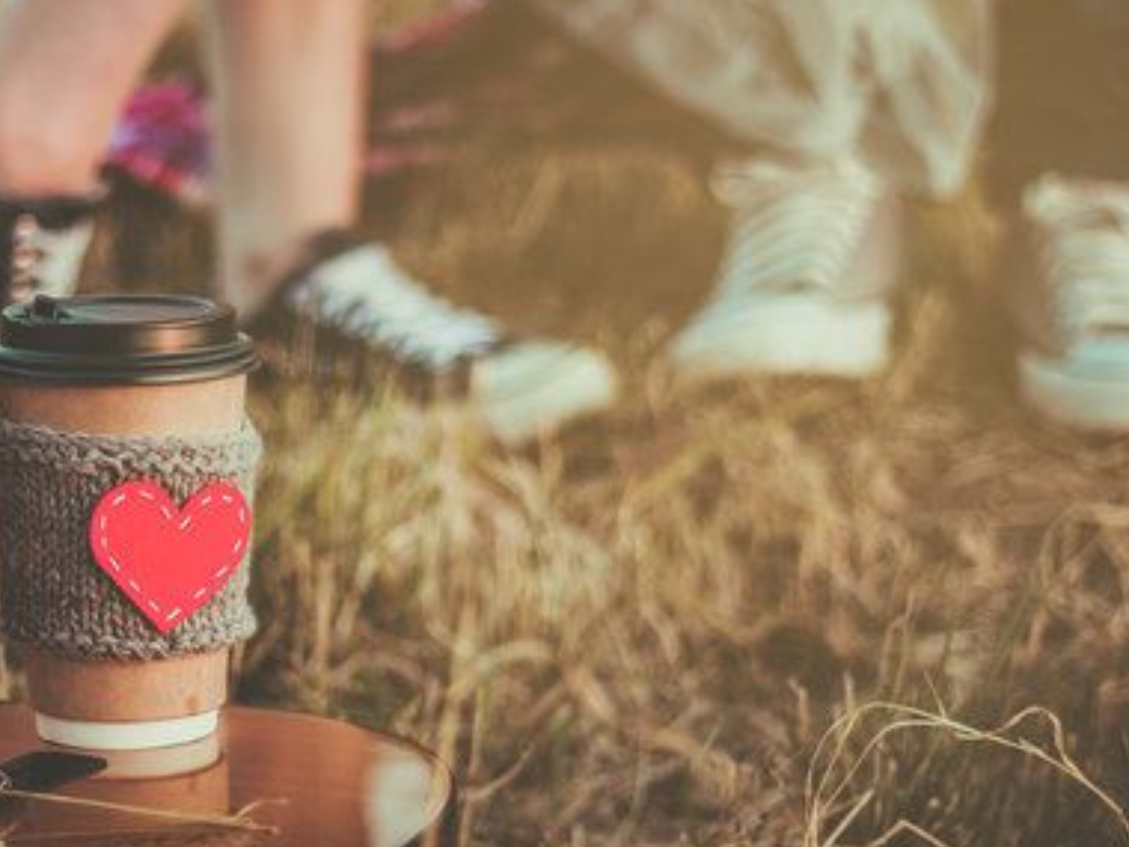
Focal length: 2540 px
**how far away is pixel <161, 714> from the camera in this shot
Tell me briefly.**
88.8 centimetres or so.

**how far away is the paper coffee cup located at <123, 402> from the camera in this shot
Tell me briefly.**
85.1 centimetres or so.

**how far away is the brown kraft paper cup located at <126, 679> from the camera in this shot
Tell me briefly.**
88.1 centimetres or so.

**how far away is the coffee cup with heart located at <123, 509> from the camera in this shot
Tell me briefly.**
85.7 centimetres or so.

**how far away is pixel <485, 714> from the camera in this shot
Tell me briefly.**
118.3 centimetres or so.

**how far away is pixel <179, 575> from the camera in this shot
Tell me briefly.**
87.1 centimetres or so.

